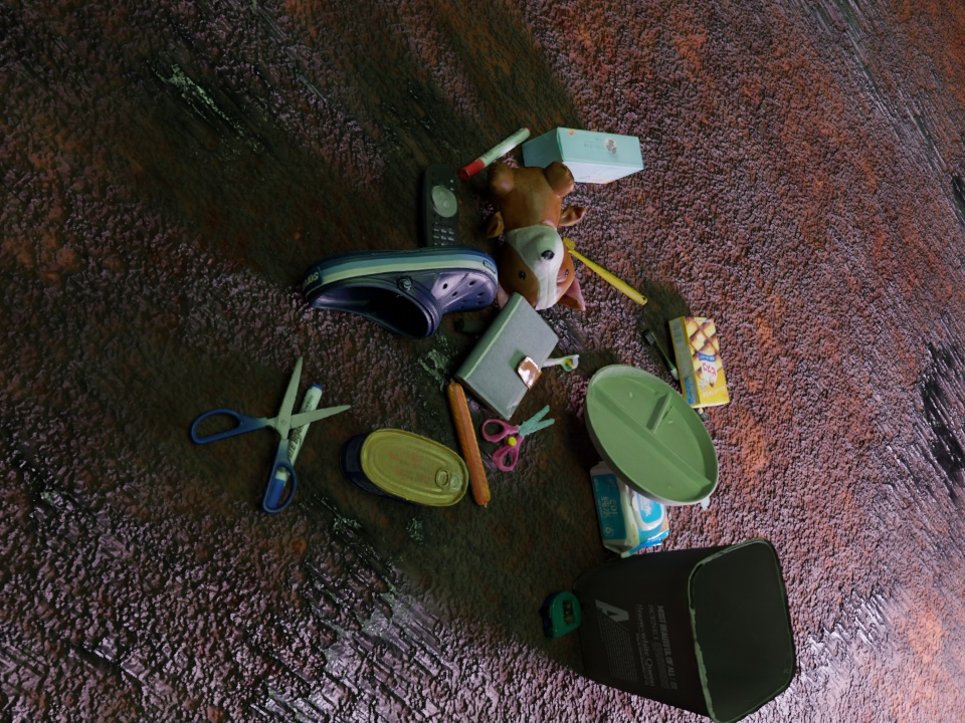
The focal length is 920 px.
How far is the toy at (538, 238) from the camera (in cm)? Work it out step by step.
Edge pixels: (535, 167), (535, 310)
Real size across the view: about 18.4 cm
Apparent size = 310 - 167 = 143 px
Depth = focal length * real size / apparent size = 920 * 18.4 / 143 = 118.4 cm
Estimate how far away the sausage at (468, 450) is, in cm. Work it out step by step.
Edge pixels: (452, 380), (484, 506)
Real size across the view: about 15.8 cm
Apparent size = sqrt((484 - 452)^2 + (506 - 380)^2) = 130 px
Depth = focal length * real size / apparent size = 920 * 15.8 / 130 = 111.8 cm
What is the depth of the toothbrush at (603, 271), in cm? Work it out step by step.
Edge pixels: (563, 241), (645, 304)
Real size across the view: about 15.1 cm
Apparent size = sqrt((645 - 563)^2 + (304 - 241)^2) = 103 px
Depth = focal length * real size / apparent size = 920 * 15.1 / 103 = 134.9 cm
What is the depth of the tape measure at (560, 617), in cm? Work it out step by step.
Edge pixels: (559, 591), (559, 637)
Real size across the view: about 6.0 cm
Apparent size = 637 - 591 = 46 px
Depth = focal length * real size / apparent size = 920 * 6.0 / 46 = 120.0 cm
